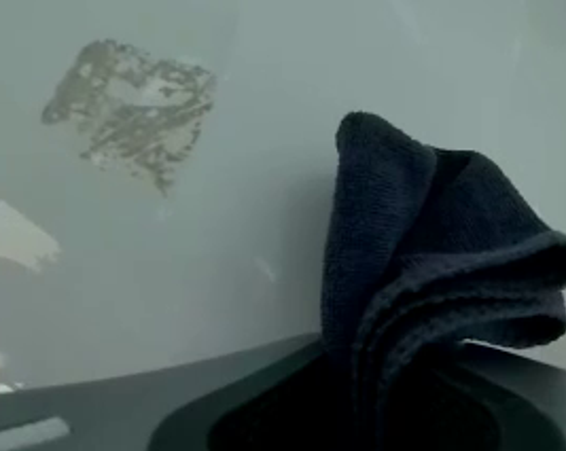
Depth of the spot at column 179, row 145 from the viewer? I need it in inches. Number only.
4.5
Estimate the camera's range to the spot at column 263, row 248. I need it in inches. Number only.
4.6
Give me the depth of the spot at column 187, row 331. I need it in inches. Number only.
4.5
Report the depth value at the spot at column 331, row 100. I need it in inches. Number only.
4.7
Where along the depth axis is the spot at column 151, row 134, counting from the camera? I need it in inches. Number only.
4.5
